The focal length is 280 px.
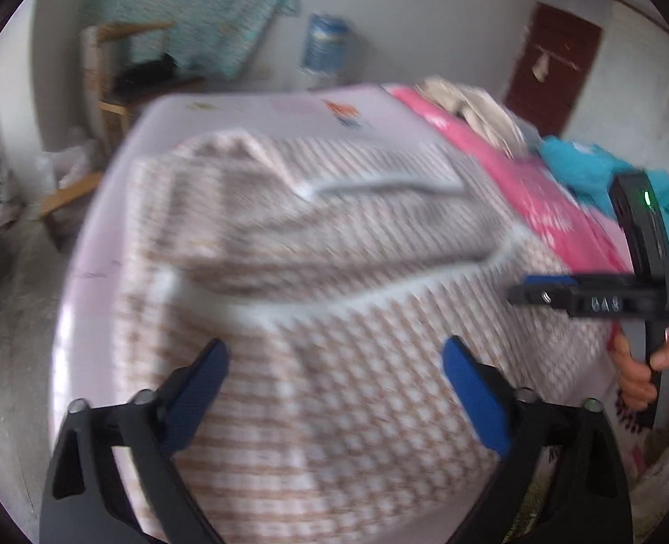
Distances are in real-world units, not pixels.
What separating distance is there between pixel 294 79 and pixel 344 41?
1.405 ft

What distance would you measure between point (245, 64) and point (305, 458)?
1914mm

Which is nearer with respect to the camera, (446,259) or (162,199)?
(162,199)

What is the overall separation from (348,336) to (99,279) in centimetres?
21.4

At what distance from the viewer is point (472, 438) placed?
5.23 inches

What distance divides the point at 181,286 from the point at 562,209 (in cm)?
63.1

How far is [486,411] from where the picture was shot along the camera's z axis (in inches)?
2.86

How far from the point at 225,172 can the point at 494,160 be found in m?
0.50

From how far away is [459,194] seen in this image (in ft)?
0.98

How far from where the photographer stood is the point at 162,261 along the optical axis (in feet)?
0.53

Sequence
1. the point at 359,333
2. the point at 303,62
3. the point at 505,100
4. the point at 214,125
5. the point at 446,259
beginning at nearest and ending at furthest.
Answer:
the point at 359,333
the point at 446,259
the point at 214,125
the point at 303,62
the point at 505,100

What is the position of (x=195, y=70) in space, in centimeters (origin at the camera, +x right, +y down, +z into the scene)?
(-83.5, -119.2, 114.9)

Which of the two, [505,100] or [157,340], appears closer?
[157,340]

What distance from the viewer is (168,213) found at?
0.597 feet

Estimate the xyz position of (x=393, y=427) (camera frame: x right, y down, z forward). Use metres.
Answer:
(0.034, 0.091, 0.139)

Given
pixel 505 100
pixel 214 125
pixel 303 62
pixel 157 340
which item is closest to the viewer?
pixel 157 340

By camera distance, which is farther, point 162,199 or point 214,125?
point 214,125

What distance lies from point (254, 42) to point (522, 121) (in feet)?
4.95

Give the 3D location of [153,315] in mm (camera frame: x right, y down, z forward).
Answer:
(-113, 28, 143)

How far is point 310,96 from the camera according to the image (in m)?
0.56

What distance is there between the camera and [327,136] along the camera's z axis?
42.2 centimetres

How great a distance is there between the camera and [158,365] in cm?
12.4

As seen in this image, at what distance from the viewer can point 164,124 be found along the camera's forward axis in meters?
0.36
